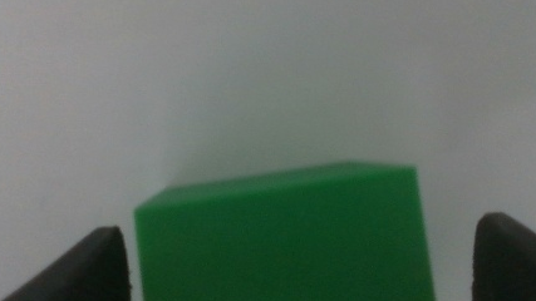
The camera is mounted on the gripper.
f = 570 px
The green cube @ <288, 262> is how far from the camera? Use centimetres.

11.1cm

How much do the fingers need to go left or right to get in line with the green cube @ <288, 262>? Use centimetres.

left by 0.5cm

